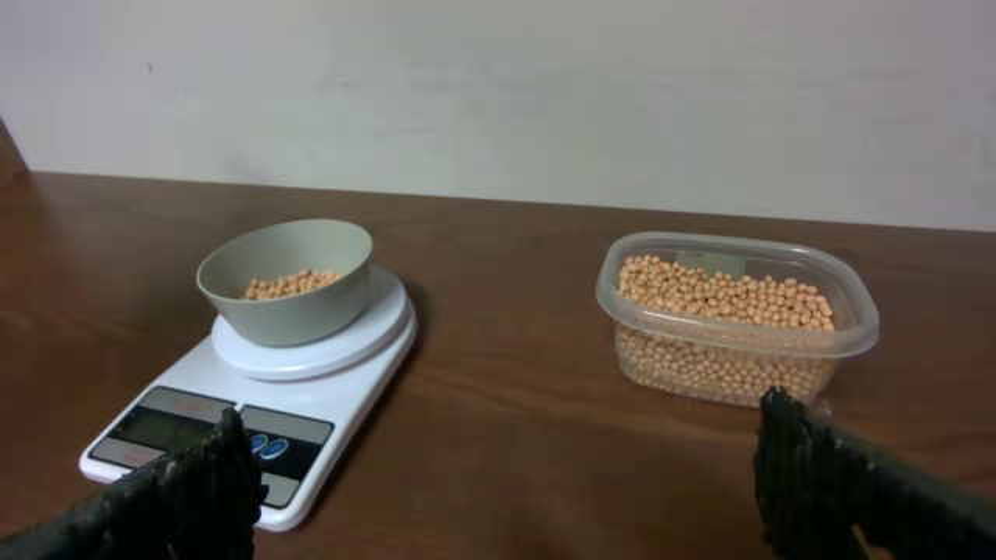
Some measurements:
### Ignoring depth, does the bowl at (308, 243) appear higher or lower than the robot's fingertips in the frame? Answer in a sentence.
In the frame, the bowl at (308, 243) appears higher than the robot's fingertips.

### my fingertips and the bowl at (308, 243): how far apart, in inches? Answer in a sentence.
Measured at the fingertips, my distance to the bowl at (308, 243) is 13.9 inches.

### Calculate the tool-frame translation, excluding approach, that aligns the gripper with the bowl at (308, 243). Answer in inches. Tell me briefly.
It's 6.0 inches left and 2.9 inches down.

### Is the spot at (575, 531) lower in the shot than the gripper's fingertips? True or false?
True.

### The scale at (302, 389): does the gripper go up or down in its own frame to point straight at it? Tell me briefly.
Shift down.

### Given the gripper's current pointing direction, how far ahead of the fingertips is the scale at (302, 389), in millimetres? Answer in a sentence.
In the gripper's forward direction, the gap from the tips to the scale at (302, 389) measures 196 millimetres.

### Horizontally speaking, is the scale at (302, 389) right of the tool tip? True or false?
False.

